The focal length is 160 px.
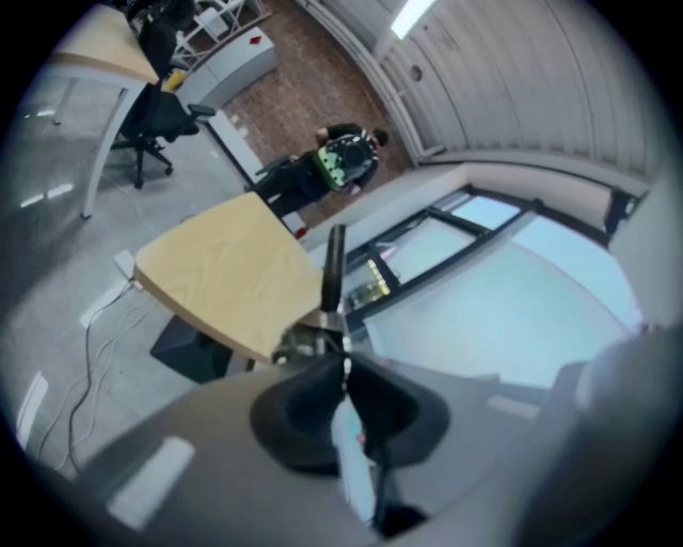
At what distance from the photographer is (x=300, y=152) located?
2176 millimetres

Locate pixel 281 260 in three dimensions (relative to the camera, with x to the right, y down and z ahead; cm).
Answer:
(-22.1, -4.3, 55.9)

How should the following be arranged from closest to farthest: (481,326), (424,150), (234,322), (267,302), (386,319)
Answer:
1. (234,322)
2. (267,302)
3. (481,326)
4. (386,319)
5. (424,150)

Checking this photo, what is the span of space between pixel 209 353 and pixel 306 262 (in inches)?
29.83

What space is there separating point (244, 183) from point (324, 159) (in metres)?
1.944

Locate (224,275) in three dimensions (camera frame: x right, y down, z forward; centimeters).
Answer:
(-24.8, 0.6, 29.5)

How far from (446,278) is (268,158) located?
290.4 centimetres

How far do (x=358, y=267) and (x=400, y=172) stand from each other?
201.5 cm

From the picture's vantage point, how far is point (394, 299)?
41.16 inches

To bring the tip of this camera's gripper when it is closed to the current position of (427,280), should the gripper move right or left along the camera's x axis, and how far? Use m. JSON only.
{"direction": "right", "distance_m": 0.562}

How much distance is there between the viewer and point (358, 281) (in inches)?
69.18

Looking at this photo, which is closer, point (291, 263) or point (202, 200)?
point (291, 263)

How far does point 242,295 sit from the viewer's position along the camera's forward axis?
316mm

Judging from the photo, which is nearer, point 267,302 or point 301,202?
point 267,302

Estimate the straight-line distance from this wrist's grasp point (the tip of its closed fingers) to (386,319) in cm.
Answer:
106.1

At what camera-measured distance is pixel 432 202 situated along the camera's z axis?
169.0cm

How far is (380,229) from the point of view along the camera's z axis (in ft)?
5.893

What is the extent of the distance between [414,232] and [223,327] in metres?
1.916

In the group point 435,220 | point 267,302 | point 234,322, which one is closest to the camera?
point 234,322

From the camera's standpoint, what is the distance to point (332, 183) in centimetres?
115.2

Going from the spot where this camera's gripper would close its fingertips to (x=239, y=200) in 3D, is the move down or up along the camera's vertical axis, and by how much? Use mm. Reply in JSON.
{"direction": "up", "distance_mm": 313}

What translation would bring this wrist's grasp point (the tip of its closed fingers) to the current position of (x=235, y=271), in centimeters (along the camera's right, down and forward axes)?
(-25.4, -5.4, 22.1)

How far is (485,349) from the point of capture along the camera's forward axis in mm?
602

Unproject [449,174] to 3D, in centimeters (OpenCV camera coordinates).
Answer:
(127.5, -116.0, 153.5)

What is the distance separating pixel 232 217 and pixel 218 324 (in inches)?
13.18

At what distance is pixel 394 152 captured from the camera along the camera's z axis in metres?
2.327

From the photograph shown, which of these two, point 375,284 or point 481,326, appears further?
point 375,284
